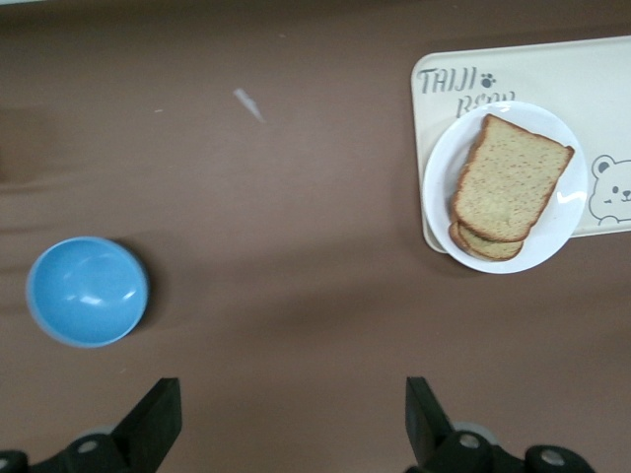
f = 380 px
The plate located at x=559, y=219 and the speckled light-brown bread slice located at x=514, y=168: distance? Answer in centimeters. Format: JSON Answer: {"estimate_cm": 13.7}
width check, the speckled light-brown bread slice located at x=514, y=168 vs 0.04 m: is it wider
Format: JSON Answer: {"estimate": true}
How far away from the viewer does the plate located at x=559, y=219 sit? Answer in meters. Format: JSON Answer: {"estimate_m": 0.538}
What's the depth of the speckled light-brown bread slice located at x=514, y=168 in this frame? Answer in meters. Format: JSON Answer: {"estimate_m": 0.468}
